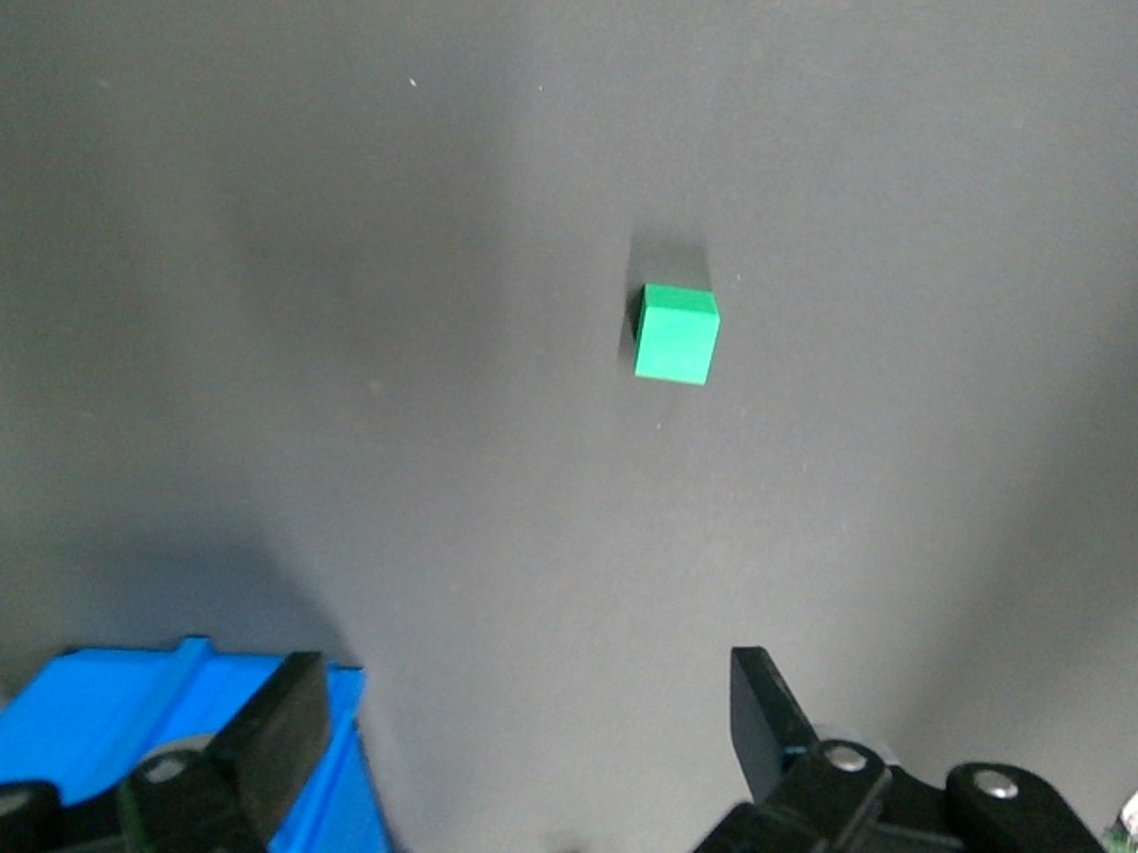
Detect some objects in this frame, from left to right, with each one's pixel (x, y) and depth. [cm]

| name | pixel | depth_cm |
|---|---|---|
| blue plastic bin | [89, 717] | 44.7 |
| green cube | [678, 331] | 32.3 |

